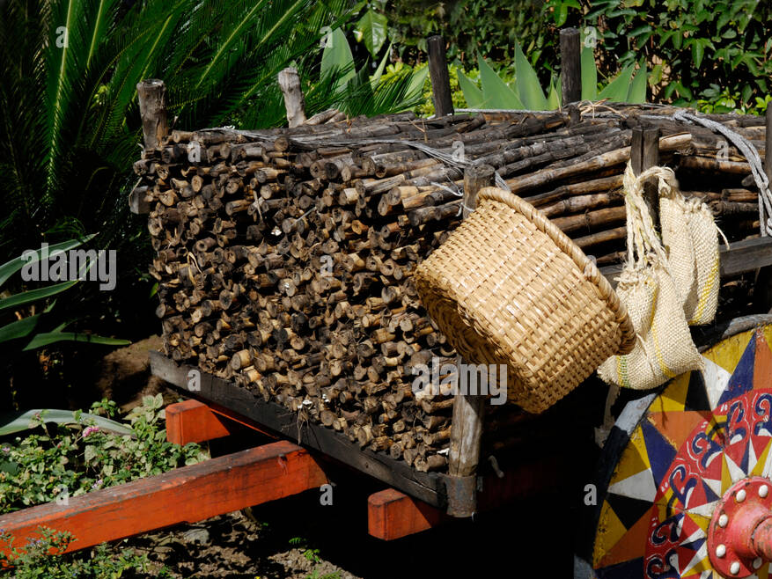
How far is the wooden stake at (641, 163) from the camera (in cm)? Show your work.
Endpoints: (655, 126), (653, 223)
True size ~ 24.9 cm
Size in the image = sqrt((655 - 653)**2 + (223 - 126)**2) = 97 px
Focal length ~ 1120 px
Depth = focal length * true size / size in the image = 1120 * 24.9 / 97 = 287.5 cm
